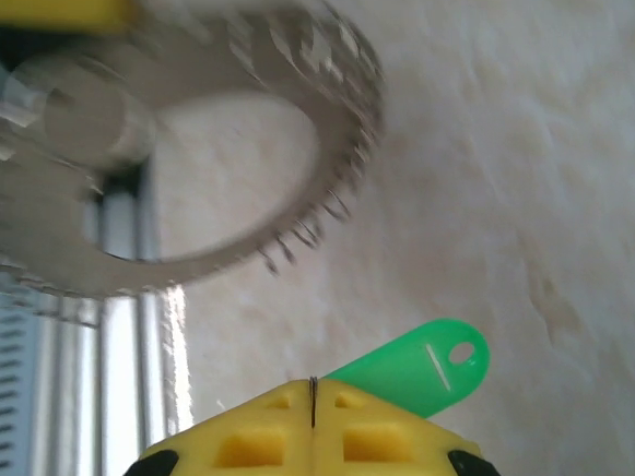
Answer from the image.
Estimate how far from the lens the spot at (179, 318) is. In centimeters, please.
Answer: 31.1 centimeters
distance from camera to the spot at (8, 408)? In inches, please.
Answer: 11.3 inches
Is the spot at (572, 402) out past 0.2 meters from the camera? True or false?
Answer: True
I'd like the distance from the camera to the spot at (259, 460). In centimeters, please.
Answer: 7.2 centimeters
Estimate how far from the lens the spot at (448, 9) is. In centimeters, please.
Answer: 43.2 centimeters
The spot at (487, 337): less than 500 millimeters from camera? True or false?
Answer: True
